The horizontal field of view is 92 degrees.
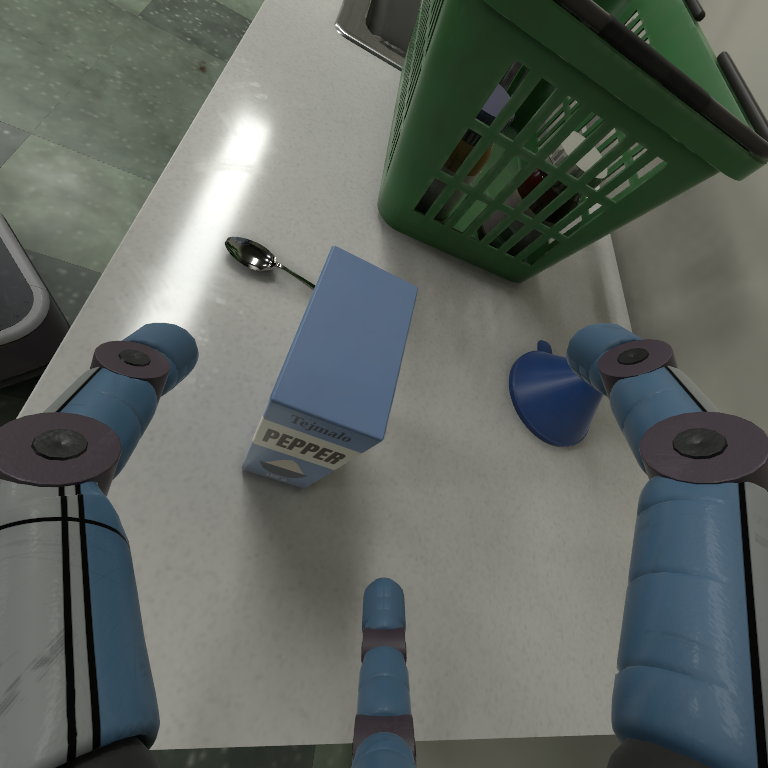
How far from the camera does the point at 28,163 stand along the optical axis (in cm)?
119.7

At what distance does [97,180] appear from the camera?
127.0 cm

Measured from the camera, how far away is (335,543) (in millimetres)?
276

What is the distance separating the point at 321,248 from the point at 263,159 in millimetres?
117

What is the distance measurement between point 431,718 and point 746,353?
48.7 cm

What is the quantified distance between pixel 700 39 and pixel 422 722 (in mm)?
665

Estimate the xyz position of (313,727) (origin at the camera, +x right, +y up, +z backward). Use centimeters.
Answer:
(-4.4, -21.3, -23.0)

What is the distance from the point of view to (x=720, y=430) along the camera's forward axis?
64mm

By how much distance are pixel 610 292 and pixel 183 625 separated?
0.653m

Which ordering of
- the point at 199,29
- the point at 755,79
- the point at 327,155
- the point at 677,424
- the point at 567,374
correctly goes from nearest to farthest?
the point at 677,424 < the point at 567,374 < the point at 327,155 < the point at 755,79 < the point at 199,29

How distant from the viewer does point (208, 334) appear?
296mm

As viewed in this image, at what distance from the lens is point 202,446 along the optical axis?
264mm

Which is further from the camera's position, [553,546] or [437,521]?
[553,546]

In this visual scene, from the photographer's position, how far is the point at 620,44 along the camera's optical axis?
23.0 cm

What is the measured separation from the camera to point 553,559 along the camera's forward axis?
34.8 cm

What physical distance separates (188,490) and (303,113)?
1.439 ft

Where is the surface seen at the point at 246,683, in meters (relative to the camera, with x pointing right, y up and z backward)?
(-0.083, -0.182, -0.225)

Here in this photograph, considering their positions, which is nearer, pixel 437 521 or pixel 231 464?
pixel 231 464

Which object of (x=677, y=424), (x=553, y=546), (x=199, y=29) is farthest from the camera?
(x=199, y=29)

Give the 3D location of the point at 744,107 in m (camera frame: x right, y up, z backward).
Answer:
(0.313, 0.240, -0.322)

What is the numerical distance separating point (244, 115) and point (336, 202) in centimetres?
13.4

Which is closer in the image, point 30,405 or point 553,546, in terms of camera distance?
point 30,405

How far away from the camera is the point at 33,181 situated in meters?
1.182
